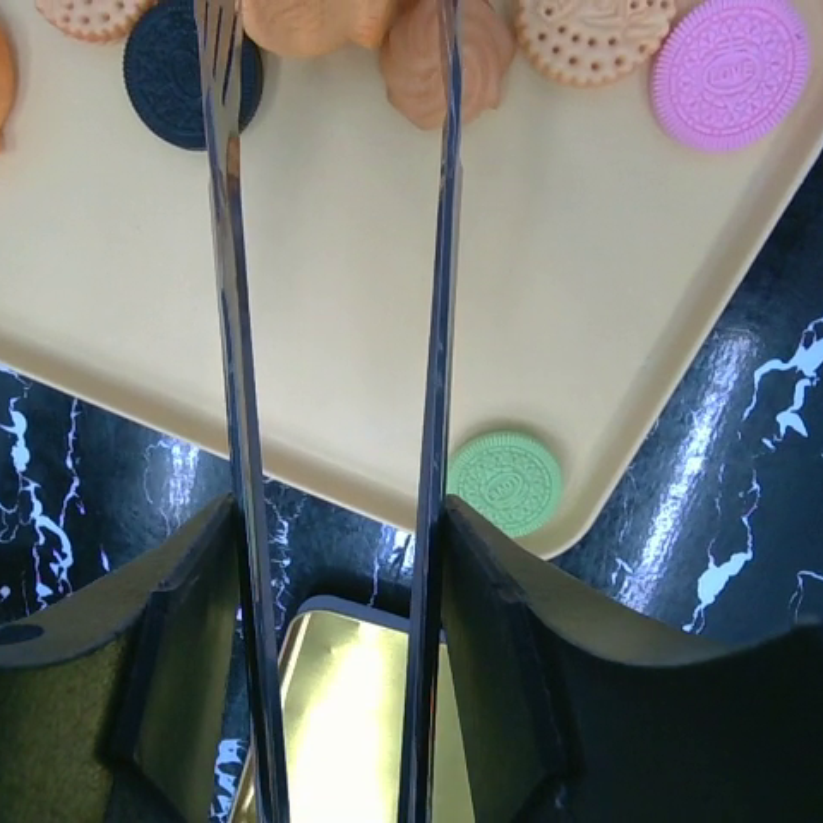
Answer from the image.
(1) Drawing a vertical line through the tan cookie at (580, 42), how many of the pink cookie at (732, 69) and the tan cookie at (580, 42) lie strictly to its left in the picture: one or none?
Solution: None.
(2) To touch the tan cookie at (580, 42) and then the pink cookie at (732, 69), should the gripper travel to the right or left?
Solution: Right.
